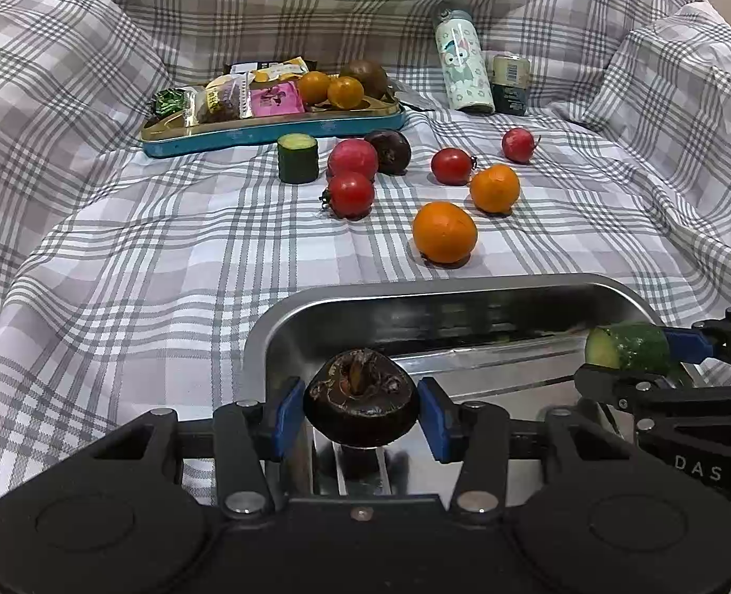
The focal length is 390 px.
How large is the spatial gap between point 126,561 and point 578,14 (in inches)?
27.52

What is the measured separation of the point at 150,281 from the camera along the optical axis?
0.224 meters

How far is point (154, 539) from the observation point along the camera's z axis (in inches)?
1.79

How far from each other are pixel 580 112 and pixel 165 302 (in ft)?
2.038

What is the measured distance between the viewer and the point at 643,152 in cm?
43.4

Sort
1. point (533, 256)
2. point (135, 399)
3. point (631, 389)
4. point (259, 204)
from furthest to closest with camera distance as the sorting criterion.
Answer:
point (259, 204), point (533, 256), point (135, 399), point (631, 389)

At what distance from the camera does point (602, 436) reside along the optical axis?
78 millimetres

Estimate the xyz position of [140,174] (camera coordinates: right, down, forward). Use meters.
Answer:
(-0.226, -0.123, 0.336)

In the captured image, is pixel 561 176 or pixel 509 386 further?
pixel 561 176

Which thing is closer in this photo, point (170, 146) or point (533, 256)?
point (533, 256)

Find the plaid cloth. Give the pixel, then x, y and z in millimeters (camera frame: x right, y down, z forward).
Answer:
(149, 278), at (-139, -12, 226)

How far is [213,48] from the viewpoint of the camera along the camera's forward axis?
0.467m

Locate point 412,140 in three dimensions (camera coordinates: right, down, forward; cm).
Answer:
(4.8, -15.9, 37.5)

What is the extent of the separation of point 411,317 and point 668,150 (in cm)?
46.8

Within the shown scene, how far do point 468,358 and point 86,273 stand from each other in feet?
0.854

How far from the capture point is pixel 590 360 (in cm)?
18.0

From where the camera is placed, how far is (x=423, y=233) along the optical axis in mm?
237

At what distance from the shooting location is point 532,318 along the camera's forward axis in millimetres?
226
